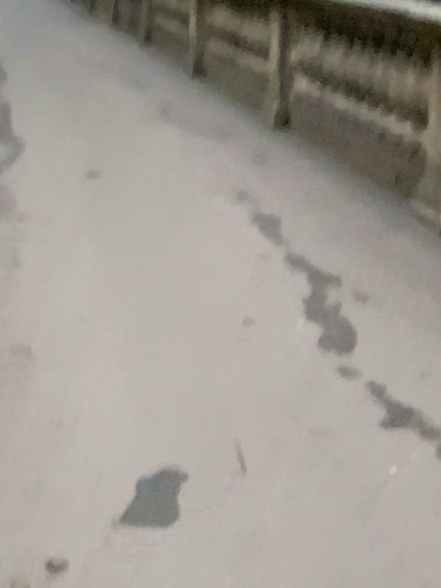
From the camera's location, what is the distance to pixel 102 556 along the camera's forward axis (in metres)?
2.82

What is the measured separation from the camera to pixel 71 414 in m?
3.56

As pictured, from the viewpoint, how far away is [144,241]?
493 cm

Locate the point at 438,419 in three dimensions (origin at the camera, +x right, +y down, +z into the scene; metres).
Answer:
(0.68, 0.39, 3.49)

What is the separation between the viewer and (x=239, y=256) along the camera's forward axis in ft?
15.7

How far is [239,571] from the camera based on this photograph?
9.02 ft

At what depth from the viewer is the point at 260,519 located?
9.79 feet

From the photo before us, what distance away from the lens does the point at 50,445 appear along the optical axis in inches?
133

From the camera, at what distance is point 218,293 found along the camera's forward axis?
4.43 m

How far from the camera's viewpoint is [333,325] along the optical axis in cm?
418
